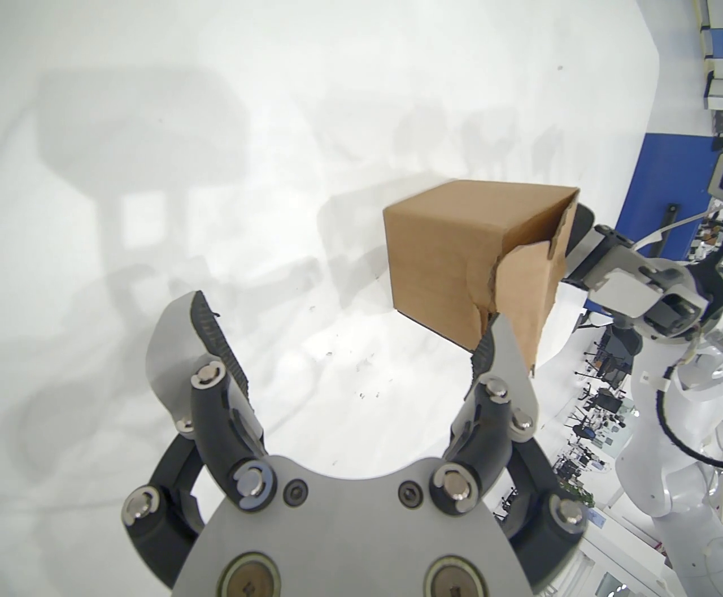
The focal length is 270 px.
(1) Which lies at the greater depth: the surface at (486, 235) or the surface at (88, 195)?
Solution: the surface at (486, 235)
(2) please estimate depth for the surface at (429, 226)
Solution: 14.8 centimetres
(3) Tell me: the surface at (288, 327) or the surface at (448, 390), which is nearer the camera?
Solution: the surface at (288, 327)
(4) quick q: the surface at (134, 463) under 21 centimetres from the cam? (yes/no)
Solution: yes
(5) Quick one: depth of the surface at (375, 178)?
Solution: 16.2 centimetres
(6) What's the as-the-crow-flies distance from the surface at (88, 195) to the surface at (288, 327)?
Solution: 10.8 centimetres
